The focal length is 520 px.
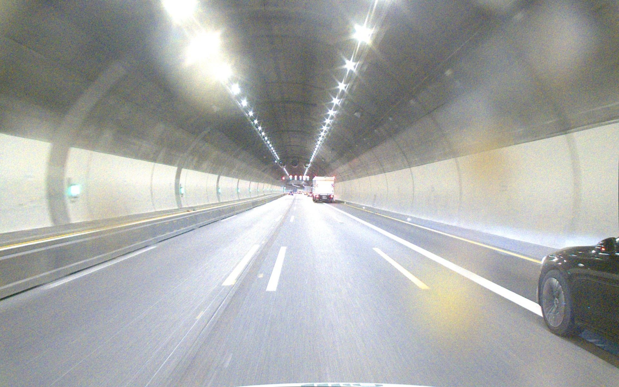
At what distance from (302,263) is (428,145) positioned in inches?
708

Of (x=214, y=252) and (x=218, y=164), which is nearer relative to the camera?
(x=214, y=252)

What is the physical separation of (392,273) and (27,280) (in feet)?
20.0

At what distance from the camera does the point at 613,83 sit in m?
11.3

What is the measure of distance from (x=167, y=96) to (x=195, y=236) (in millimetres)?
12314

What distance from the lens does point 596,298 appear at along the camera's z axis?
509cm

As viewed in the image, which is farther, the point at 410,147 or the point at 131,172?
the point at 410,147

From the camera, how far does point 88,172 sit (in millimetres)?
23251

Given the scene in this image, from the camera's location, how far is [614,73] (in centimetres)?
1107

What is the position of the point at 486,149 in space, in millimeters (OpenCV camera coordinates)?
(6558, -1493, 19847)

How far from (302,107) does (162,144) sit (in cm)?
1350

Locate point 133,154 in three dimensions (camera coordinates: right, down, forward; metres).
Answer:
(-9.95, -1.89, 28.59)

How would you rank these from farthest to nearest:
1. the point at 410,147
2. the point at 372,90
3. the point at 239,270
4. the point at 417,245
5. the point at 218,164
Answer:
1. the point at 218,164
2. the point at 410,147
3. the point at 372,90
4. the point at 417,245
5. the point at 239,270

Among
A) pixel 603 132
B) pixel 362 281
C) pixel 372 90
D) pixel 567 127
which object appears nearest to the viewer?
pixel 362 281

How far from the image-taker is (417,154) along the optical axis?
100 feet

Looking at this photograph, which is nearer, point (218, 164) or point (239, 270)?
point (239, 270)

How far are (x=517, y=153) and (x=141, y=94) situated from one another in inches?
650

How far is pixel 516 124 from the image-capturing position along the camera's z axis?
16549 mm

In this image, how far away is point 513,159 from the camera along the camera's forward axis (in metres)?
17.8

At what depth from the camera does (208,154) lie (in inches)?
1886

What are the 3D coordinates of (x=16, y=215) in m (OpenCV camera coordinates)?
(-9.79, 0.79, 17.08)

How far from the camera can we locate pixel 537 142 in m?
15.7

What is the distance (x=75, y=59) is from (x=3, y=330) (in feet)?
44.5
